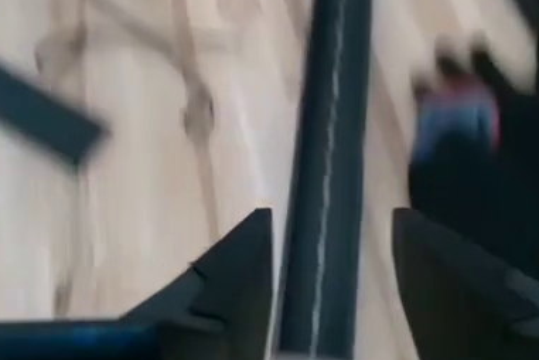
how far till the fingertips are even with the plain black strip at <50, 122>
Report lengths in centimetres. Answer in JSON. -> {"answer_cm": 30.5}
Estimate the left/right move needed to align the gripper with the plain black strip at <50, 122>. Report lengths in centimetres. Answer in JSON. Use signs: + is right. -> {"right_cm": -23.7}
